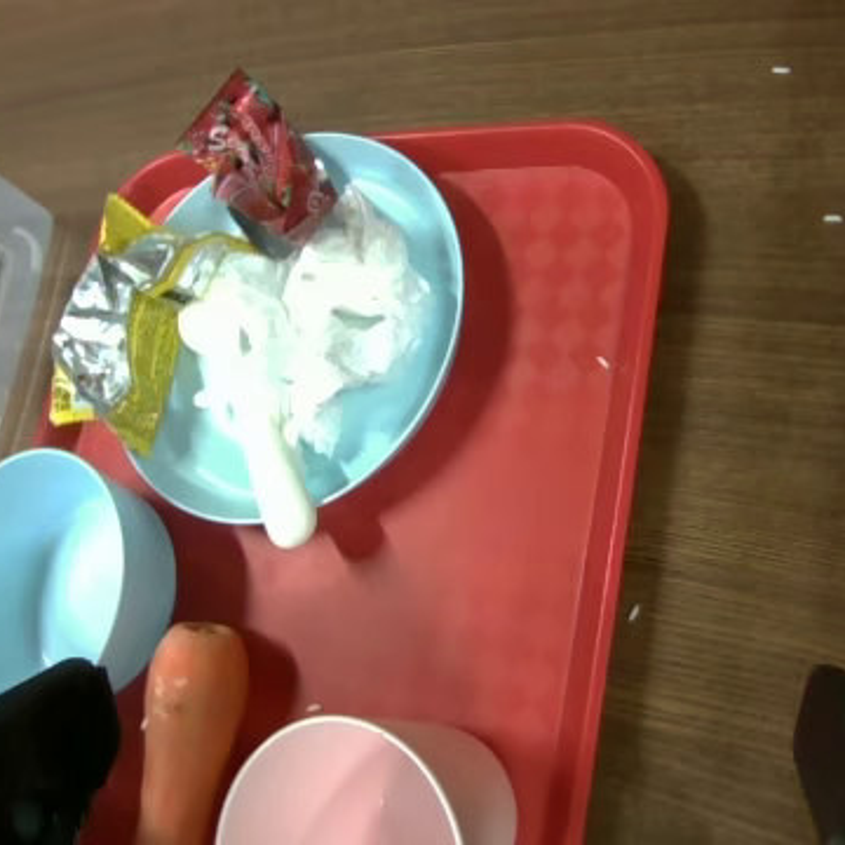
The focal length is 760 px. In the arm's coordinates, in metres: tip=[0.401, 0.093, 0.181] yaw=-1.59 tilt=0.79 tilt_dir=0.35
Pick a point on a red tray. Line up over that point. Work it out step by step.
Red tray: at (433, 618)
Spot straight below the gripper: (636, 670)
Error right in the image ≈ -0.076 m
Error up in the image ≈ 0.019 m
Image right, in the arm's axes = (cos(yaw), sin(yaw)) = (cos(-1.59), sin(-1.59)) = (-0.019, -1.000)
Image up, in the arm's axes = (-sin(yaw), cos(yaw)) = (1.000, -0.019)
Move = error right × image right + error up × image up = -0.076 × (-0.019, -1.000) + 0.019 × (1.000, -0.019) = (0.020, 0.076) m
New position = tip + move = (0.401, 0.093) + (0.020, 0.076) = (0.421, 0.169) m
Distance to move = √(0.020² + 0.076²) = 0.079 m
Lined up before moving (within 0.02 m)? 0.079 ≥ 0.02, so no
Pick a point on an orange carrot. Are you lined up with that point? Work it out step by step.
Orange carrot: at (198, 672)
Spot straight below the gripper: (636, 670)
Error right in the image ≈ -0.159 m
Error up in the image ≈ -0.003 m
Image right, in the arm's axes = (cos(yaw), sin(yaw)) = (cos(-1.59), sin(-1.59)) = (-0.019, -1.000)
Image up, in the arm's axes = (-sin(yaw), cos(yaw)) = (1.000, -0.019)
Move = error right × image right + error up × image up = -0.159 × (-0.019, -1.000) + (-0.003) × (1.000, -0.019) = (0.000, 0.159) m
New position = tip + move = (0.401, 0.093) + (0.000, 0.159) = (0.401, 0.252) m
Distance to move = √(0.000² + 0.159²) = 0.159 m
Lined up (within 0.02 m)? 0.159 ≥ 0.02, so no
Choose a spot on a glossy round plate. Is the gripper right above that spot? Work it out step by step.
Glossy round plate: at (191, 468)
Spot straight below the gripper: (636, 670)
Error right in the image ≈ -0.197 m
Error up in the image ≈ 0.086 m
Image right, in the arm's axes = (cos(yaw), sin(yaw)) = (cos(-1.59), sin(-1.59)) = (-0.019, -1.000)
Image up, in the arm's axes = (-sin(yaw), cos(yaw)) = (1.000, -0.019)
Move = error right × image right + error up × image up = -0.197 × (-0.019, -1.000) + 0.086 × (1.000, -0.019) = (0.090, 0.195) m
New position = tip + move = (0.401, 0.093) + (0.090, 0.195) = (0.491, 0.288) m
Distance to move = √(0.090² + 0.195²) = 0.215 m
Lined up (within 0.02 m)? 0.215 ≥ 0.02, so no
